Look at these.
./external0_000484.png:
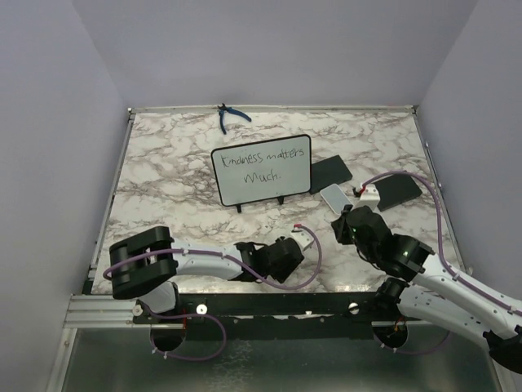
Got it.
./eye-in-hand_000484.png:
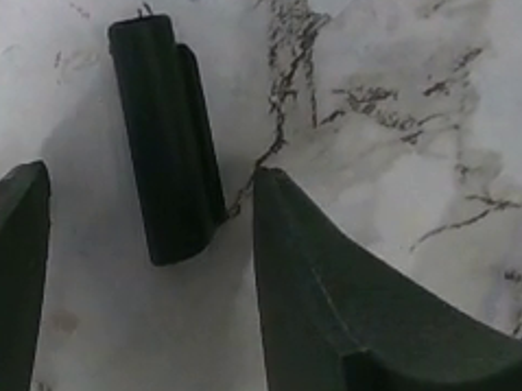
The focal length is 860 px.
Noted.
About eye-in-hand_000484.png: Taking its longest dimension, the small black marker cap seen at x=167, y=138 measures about 0.04m.
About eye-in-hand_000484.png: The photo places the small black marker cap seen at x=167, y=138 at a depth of 0.15m.
